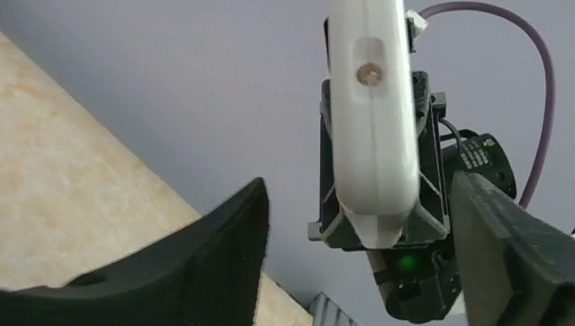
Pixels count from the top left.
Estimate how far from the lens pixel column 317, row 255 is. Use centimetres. About 87.9 centimetres from the camera.
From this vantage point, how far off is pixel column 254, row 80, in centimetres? About 78.9 centimetres.
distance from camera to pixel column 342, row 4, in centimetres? Roughly 10.3 centimetres from the viewpoint.
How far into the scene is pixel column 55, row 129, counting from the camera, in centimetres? Pixel column 55, row 129 sits about 71.3 centimetres away.
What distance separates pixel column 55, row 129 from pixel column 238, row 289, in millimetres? Approximately 709 millimetres.
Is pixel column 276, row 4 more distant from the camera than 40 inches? No
